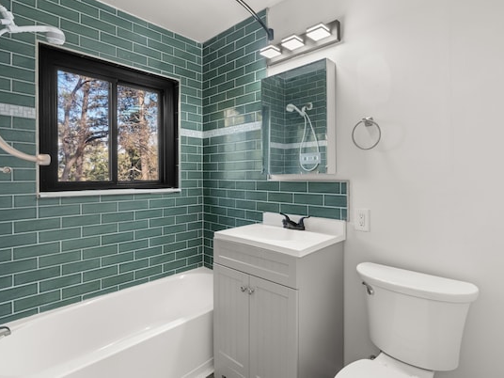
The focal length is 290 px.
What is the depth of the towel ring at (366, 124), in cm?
172.5
